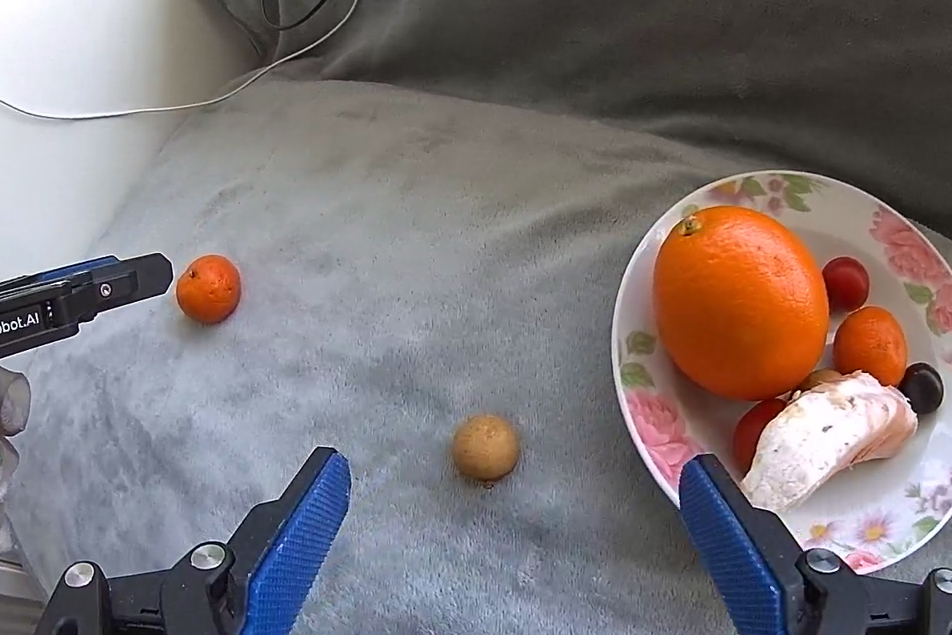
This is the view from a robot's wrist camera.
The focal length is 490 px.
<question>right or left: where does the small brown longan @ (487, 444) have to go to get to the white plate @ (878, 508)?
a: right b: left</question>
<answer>a</answer>
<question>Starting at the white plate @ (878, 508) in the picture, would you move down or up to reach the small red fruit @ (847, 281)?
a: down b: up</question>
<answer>b</answer>
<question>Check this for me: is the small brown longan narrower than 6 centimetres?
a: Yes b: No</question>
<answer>a</answer>
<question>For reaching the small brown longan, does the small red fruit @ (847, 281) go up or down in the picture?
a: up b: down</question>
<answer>b</answer>
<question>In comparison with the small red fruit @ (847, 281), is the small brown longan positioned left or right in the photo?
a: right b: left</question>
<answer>b</answer>
